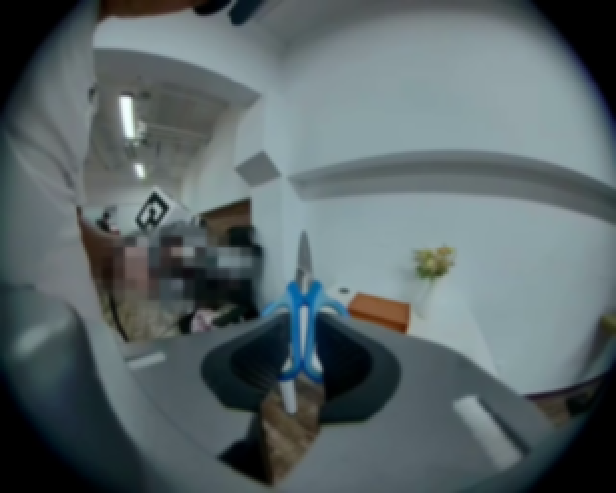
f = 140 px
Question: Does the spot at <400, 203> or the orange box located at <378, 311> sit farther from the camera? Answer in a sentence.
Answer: Comparing how far the spot at <400, 203> and the orange box located at <378, 311> are from the camera, the farther is the spot at <400, 203>.

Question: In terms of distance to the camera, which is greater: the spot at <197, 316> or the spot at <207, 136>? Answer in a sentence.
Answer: Comparing the spot at <207, 136> and the spot at <197, 316>, the more distant object is the spot at <207, 136>.

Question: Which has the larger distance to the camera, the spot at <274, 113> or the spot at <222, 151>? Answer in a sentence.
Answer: Comparing the spot at <274, 113> with the spot at <222, 151>, the object at greater depth is the spot at <222, 151>.

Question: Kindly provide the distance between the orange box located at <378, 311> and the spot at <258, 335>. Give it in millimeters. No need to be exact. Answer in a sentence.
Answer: The 3D distance between the orange box located at <378, 311> and the spot at <258, 335> comes to 581mm.

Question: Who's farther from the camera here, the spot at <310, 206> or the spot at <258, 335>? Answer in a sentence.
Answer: As for the spot at <310, 206> and the spot at <258, 335>, the farther away is the spot at <310, 206>.

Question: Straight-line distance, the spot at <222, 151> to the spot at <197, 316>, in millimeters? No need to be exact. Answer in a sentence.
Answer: The vector from the spot at <222, 151> to the spot at <197, 316> has a length of 2048mm.

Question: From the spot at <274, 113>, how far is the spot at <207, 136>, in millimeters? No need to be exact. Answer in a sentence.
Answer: The Euclidean distance from the spot at <274, 113> to the spot at <207, 136> measures 2334mm.

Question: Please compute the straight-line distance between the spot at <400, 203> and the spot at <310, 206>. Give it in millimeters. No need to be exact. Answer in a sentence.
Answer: The straight-line distance between the spot at <400, 203> and the spot at <310, 206> is 591mm.

